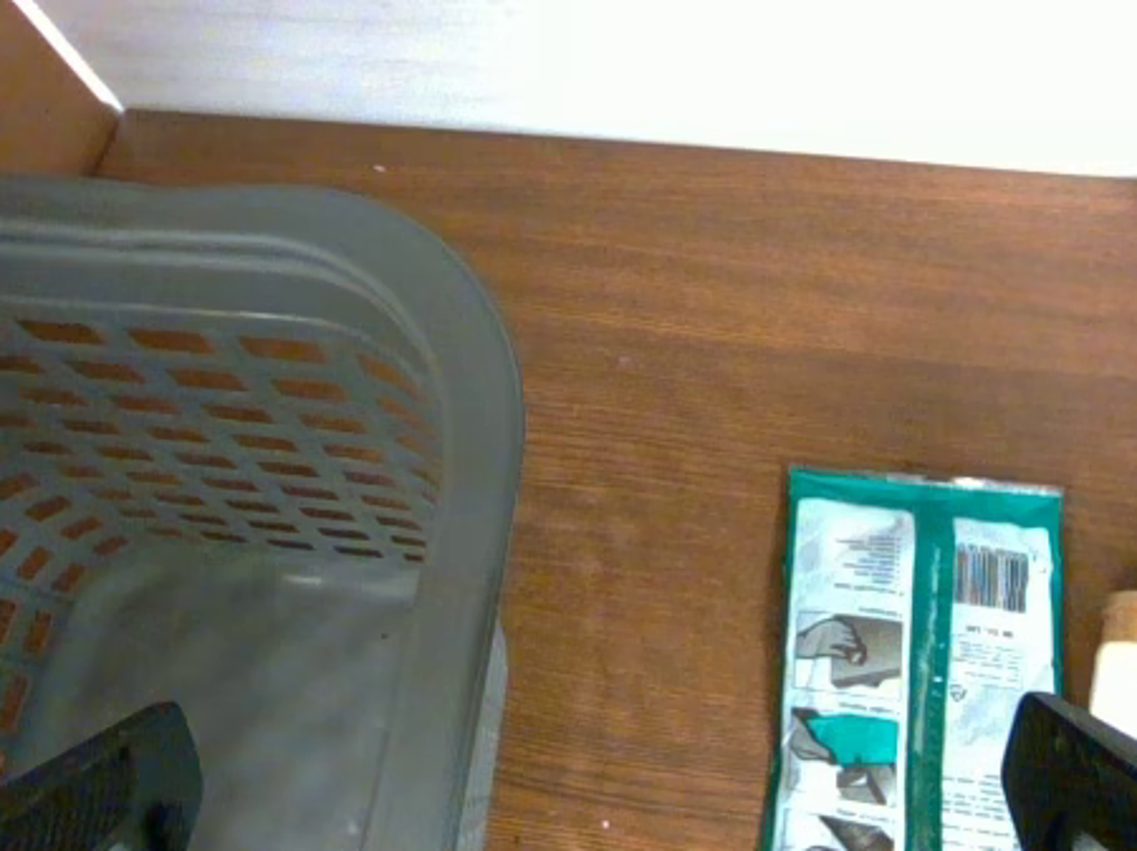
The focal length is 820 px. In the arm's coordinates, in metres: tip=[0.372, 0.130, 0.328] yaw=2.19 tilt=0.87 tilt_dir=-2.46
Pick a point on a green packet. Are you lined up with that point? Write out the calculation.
Green packet: at (920, 556)
Going straight down, the gripper lands at: (649, 796)
Gap right in the image ≈ 0.141 m
Gap up in the image ≈ 0.115 m
Image right, in the arm's axes = (cos(yaw), sin(yaw)) = (cos(2.19), sin(2.19)) = (-0.580, 0.814)
Image up, in the arm's axes = (-sin(yaw), cos(yaw)) = (-0.814, -0.580)
Move = gap right × image right + gap up × image up = 0.141 × (-0.580, 0.814) + 0.115 × (-0.814, -0.580) = (-0.175, 0.048) m
Target = tip + move = (0.372, 0.130) + (-0.175, 0.048) = (0.197, 0.178) m
Distance to move = √((-0.175)² + 0.048²) = 0.181 m
Lined up (within 0.02 m)? 0.181 ≥ 0.02, so no
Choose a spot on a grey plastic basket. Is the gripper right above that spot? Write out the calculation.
Grey plastic basket: at (157, 425)
Going straight down, the gripper lands at: (649, 796)
Gap right in the image ≈ -0.178 m
Gap up in the image ≈ 0.124 m
Image right, in the arm's axes = (cos(yaw), sin(yaw)) = (cos(2.19), sin(2.19)) = (-0.580, 0.814)
Image up, in the arm's axes = (-sin(yaw), cos(yaw)) = (-0.814, -0.580)
Move = gap right × image right + gap up × image up = -0.178 × (-0.580, 0.814) + 0.124 × (-0.814, -0.580) = (0.002, -0.217) m
Target = tip + move = (0.372, 0.130) + (0.002, -0.217) = (0.374, -0.087) m
Distance to move = √(0.002² + (-0.217)²) = 0.217 m
Lined up (within 0.02 m)? 0.217 ≥ 0.02, so no
